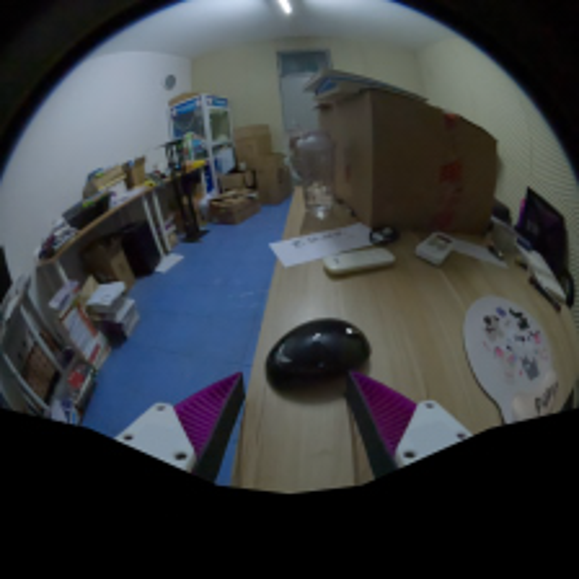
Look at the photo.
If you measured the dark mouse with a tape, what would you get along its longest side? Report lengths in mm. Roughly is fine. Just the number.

99

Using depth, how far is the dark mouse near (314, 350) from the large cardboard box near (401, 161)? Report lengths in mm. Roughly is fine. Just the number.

400

